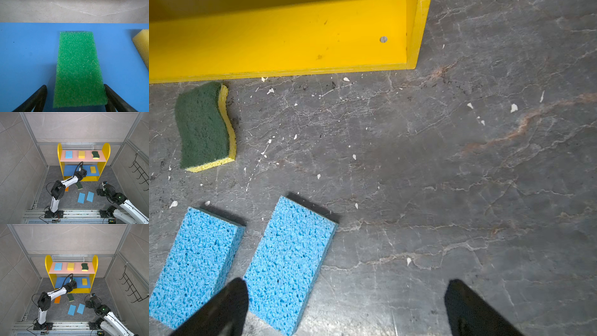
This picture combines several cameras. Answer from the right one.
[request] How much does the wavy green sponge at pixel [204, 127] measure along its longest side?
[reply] 11.2 cm
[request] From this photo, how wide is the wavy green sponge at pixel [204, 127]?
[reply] 7.3 cm
